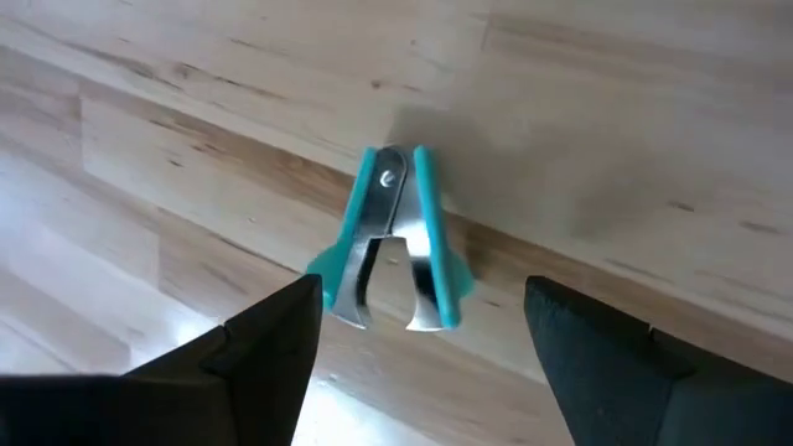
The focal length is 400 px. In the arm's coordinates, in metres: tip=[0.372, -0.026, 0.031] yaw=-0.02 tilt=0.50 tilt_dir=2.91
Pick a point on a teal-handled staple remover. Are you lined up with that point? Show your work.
Teal-handled staple remover: at (394, 211)
Going straight down, the gripper lands at: (446, 288)
Error right in the image ≈ -0.018 m
Error up in the image ≈ 0.020 m
Image right, in the arm's axes = (cos(yaw), sin(yaw)) = (cos(-0.02), sin(-0.02)) = (1.000, -0.020)
Image up, in the arm's axes = (-sin(yaw), cos(yaw)) = (0.020, 1.000)
Move = error right × image right + error up × image up = -0.018 × (1.000, -0.020) + 0.020 × (0.020, 1.000) = (-0.018, 0.020) m
New position = tip + move = (0.372, -0.026) + (-0.018, 0.020) = (0.354, -0.006) m
Distance to move = √((-0.018)² + 0.020²) = 0.027 m
Lined up (within 0.02 m)? 0.027 ≥ 0.02, so no
